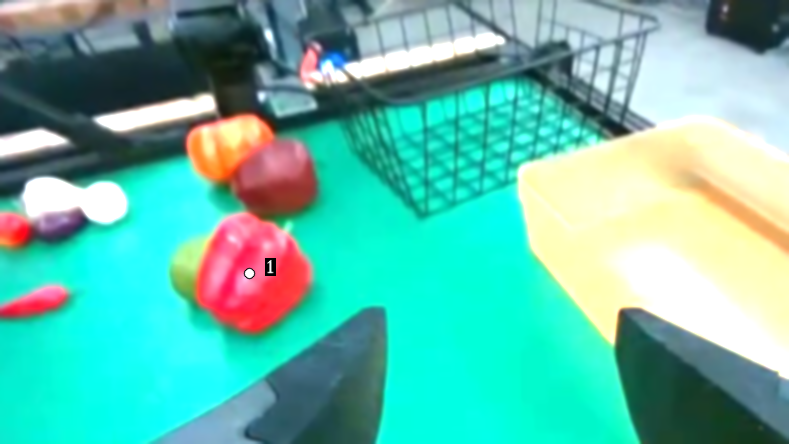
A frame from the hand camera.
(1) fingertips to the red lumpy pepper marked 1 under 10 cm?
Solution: no
